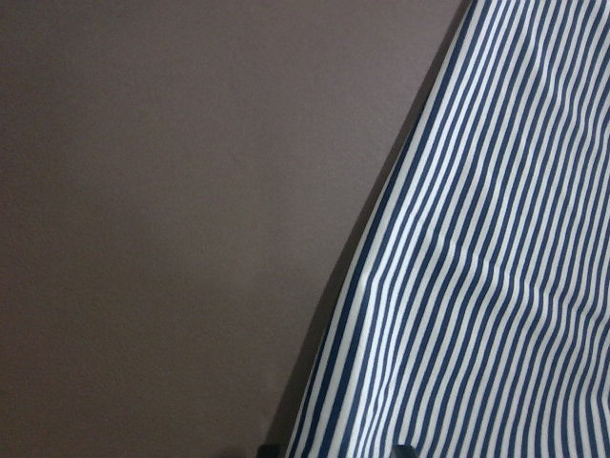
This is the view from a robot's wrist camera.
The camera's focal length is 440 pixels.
| the point at (250, 202) depth estimate | 16.8cm |
| the point at (245, 409) distance to camera | 15.8cm |
| the point at (485, 200) depth estimate | 20.1cm |
| the point at (185, 242) depth value | 15.8cm |
| foreground pick, the point at (564, 55) vs the point at (349, 403) | the point at (349, 403) |
| the point at (16, 350) camera distance | 13.8cm |
| the point at (485, 200) ↔ the point at (564, 55) distance | 9.8cm |
